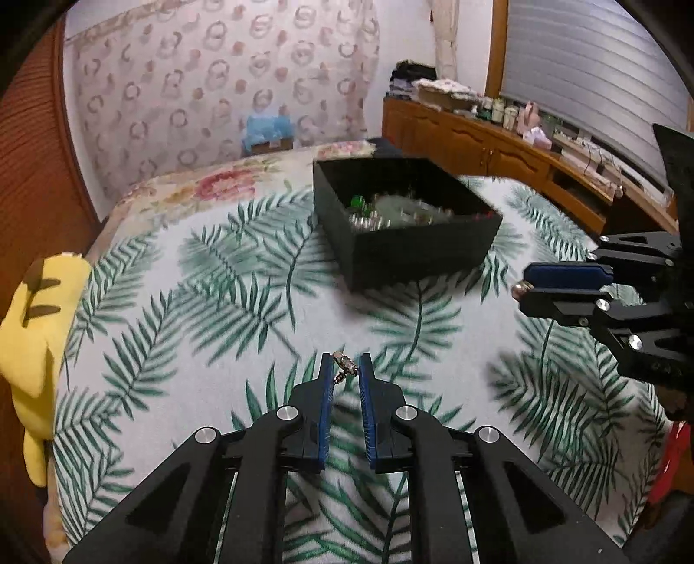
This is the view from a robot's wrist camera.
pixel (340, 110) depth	68.3 inches
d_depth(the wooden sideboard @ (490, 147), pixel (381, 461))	43.3 inches
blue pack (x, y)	(269, 130)
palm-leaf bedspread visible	Yes
